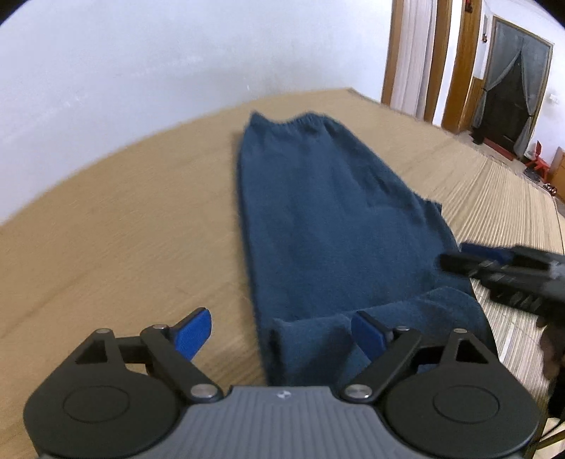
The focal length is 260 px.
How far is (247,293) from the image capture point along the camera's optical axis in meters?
0.248

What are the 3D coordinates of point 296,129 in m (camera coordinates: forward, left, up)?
(0.464, -0.017, 0.223)

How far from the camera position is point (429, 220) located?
1.011 ft

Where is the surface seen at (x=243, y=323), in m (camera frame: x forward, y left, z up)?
(0.226, 0.039, -0.068)

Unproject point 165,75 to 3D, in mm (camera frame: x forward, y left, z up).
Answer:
(605, 363, 514)

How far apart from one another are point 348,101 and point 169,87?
54.6cm

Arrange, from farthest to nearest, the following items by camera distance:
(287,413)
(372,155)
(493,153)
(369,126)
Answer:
1. (493,153)
2. (369,126)
3. (372,155)
4. (287,413)

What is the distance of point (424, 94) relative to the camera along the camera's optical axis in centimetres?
208.5

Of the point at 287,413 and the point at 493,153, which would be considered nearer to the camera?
the point at 287,413

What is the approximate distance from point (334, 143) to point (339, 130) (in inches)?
1.95

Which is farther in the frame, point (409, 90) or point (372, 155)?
point (409, 90)

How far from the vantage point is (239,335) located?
21.9 centimetres

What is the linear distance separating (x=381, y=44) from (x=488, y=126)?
3331mm

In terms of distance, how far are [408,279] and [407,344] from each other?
0.186 metres

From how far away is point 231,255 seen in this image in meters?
0.279

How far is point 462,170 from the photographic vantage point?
0.448m

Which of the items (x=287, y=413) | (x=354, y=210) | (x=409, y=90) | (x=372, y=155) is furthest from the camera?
(x=409, y=90)

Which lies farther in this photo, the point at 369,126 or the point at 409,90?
the point at 409,90

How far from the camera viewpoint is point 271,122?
1.551 ft

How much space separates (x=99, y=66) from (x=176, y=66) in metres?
0.242

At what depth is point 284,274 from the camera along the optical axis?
0.836 feet

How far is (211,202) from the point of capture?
339 mm

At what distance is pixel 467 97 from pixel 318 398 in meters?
4.213
